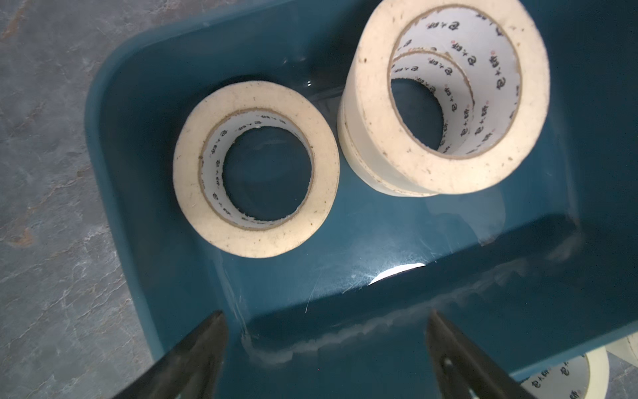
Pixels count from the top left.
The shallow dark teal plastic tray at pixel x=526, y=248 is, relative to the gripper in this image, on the right.
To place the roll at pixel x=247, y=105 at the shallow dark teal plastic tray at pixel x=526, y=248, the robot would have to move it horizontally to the right in the image.
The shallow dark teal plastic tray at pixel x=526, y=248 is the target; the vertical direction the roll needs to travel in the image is down.
